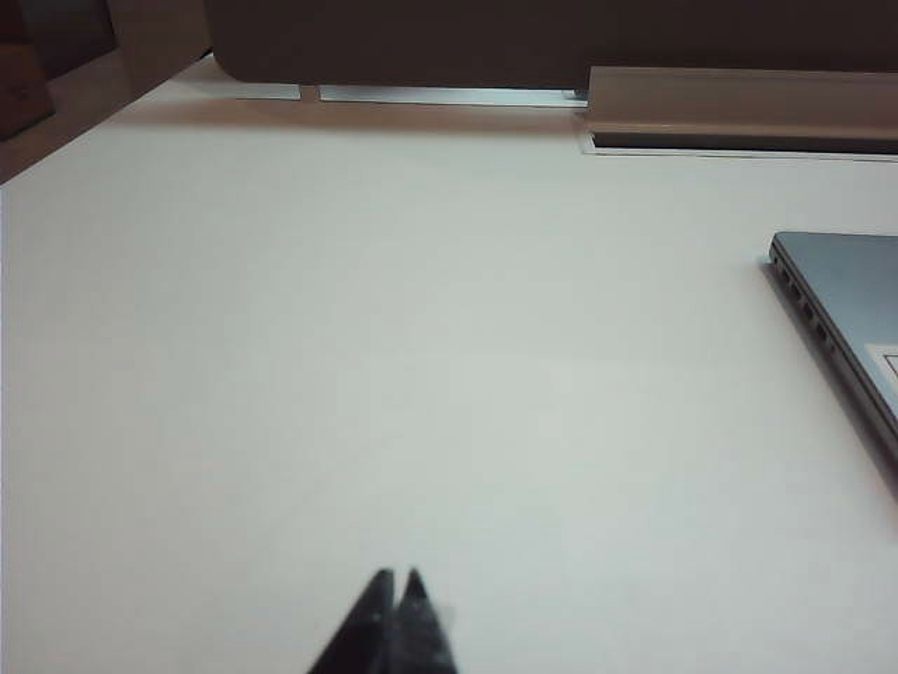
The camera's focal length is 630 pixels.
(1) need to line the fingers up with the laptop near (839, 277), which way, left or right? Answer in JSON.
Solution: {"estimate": "right"}
